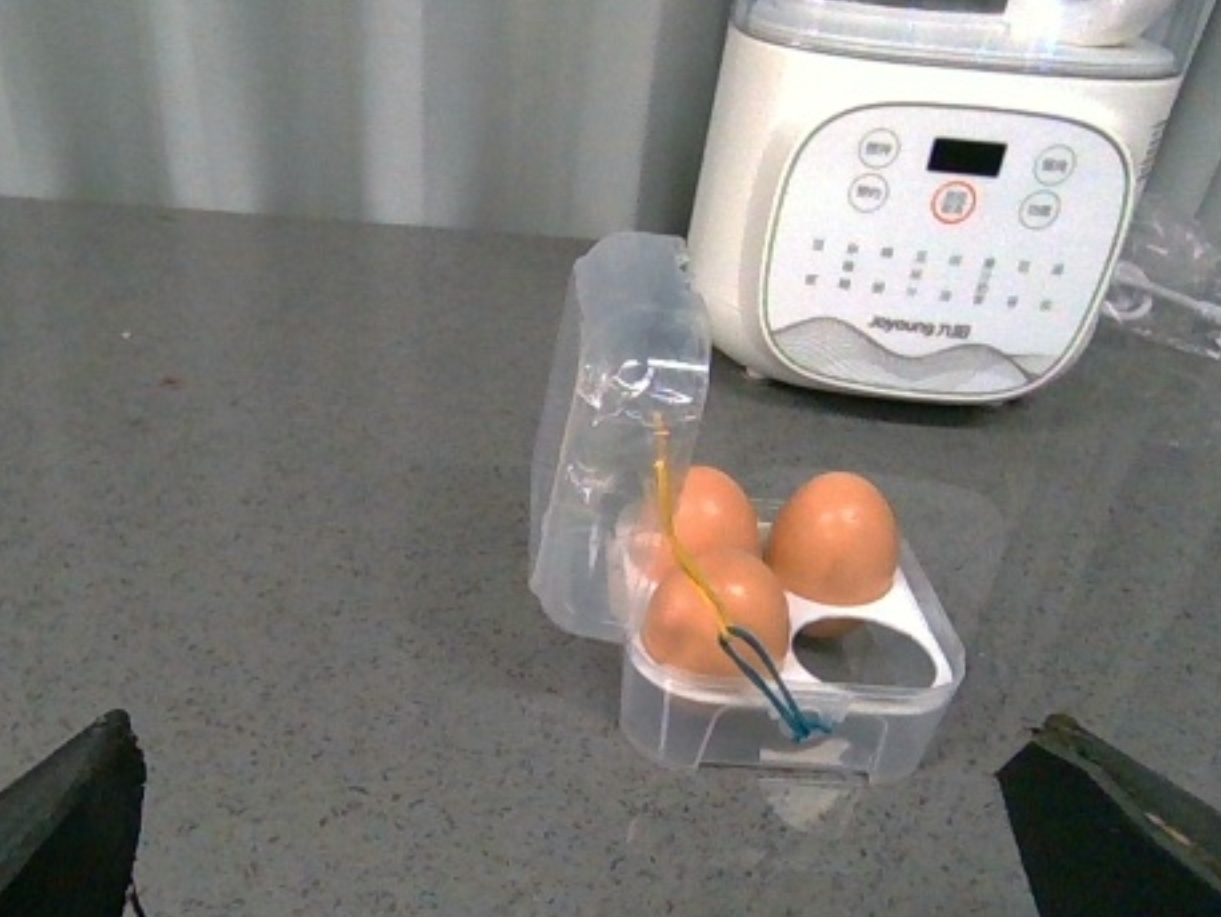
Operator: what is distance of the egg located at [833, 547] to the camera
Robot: Looks like 337 millimeters.
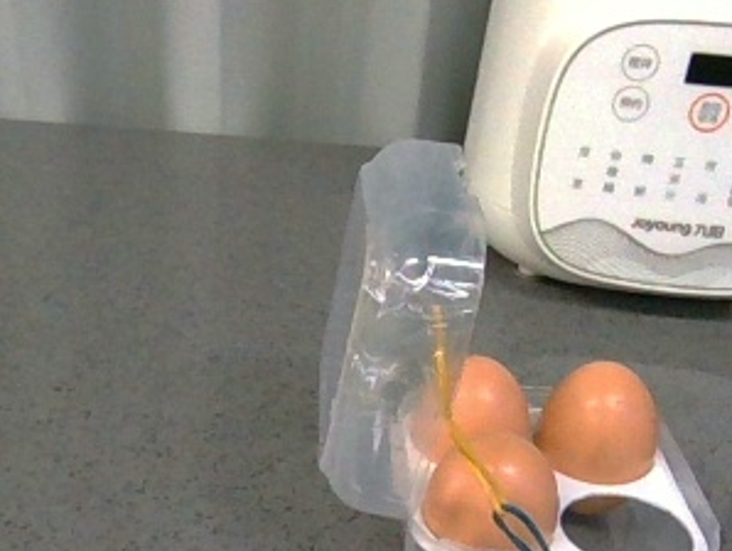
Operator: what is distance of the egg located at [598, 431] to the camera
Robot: Looks like 338 millimeters.
